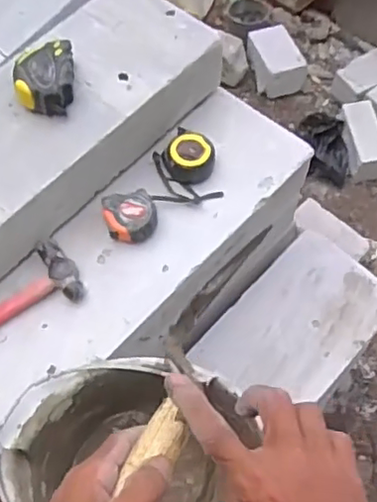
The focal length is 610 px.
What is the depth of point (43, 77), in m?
0.77
